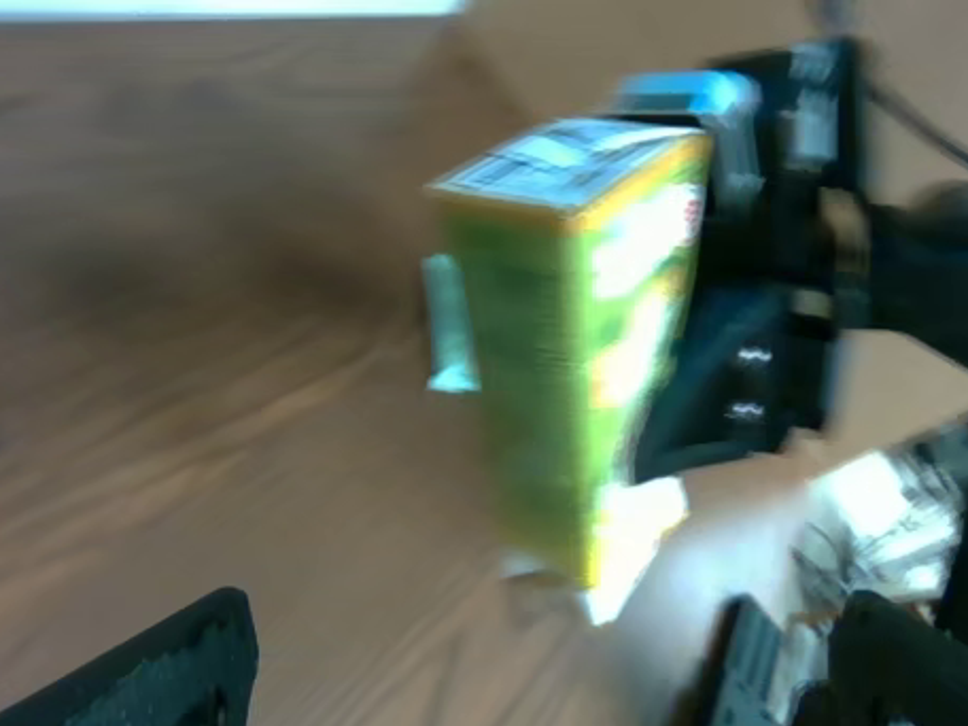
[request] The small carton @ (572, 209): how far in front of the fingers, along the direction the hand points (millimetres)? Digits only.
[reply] 57
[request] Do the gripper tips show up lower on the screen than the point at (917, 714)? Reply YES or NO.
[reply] NO
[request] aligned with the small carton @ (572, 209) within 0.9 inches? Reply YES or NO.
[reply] NO
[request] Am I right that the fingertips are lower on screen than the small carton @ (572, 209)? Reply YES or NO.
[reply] YES
